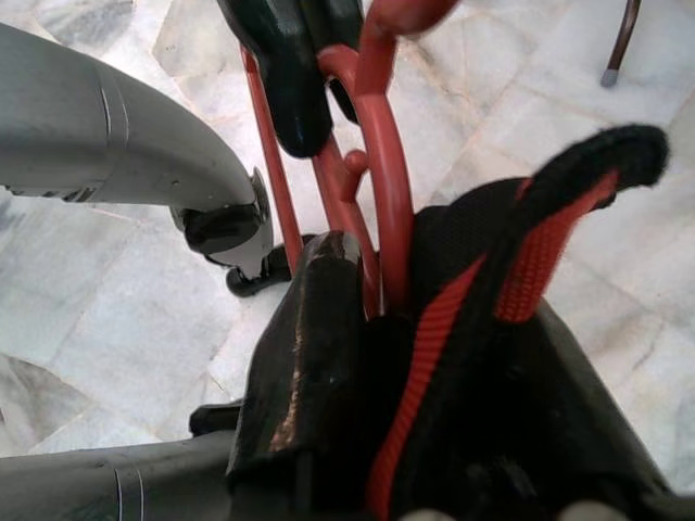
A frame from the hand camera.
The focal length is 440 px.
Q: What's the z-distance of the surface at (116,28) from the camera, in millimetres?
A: approx. 1007 millimetres
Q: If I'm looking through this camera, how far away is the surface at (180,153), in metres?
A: approx. 0.332 metres
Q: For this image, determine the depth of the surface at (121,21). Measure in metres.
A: approx. 1.011 metres
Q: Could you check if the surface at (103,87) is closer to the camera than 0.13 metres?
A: no
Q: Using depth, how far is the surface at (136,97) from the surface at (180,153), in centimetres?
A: approx. 5.0 centimetres
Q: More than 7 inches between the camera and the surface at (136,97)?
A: yes
